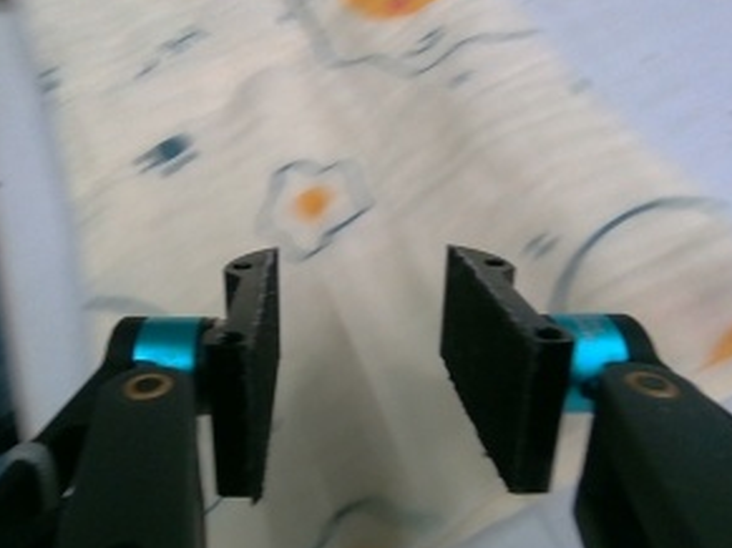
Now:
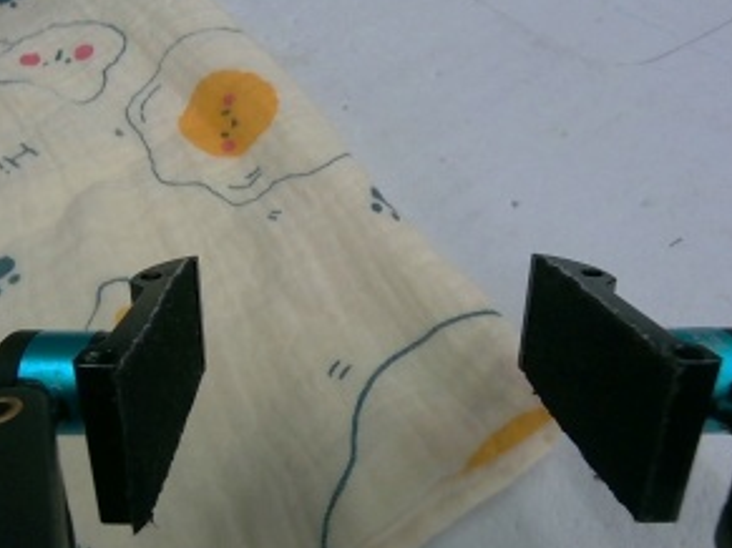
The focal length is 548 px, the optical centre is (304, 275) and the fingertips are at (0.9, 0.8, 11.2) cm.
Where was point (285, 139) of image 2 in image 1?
out of view
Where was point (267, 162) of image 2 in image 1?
[452, 25]
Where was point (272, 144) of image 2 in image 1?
[459, 2]
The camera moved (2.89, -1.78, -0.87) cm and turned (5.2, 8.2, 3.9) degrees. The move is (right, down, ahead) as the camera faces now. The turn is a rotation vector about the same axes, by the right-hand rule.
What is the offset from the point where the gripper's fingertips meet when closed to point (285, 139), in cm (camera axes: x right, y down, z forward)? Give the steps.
Match in image 1: out of view, so can't triangulate
Depth ≈ 16.3 cm
Right of the camera = (x − centre x) × depth ÷ focal length = (285 − 304) × 16.3 ÷ 548 = -0.6 cm
Down from the camera = (y − centre y) × depth ÷ focal length = (139 − 275) × 16.3 ÷ 548 = -4.0 cm
Offset = (right, down, depth) − fingertips = (-0.6, -4.0, 16.3) − (0.9, 0.8, 11.2) = (-1.5, -4.8, 5.1) cm
Would the fingertips close on that exact spot? no
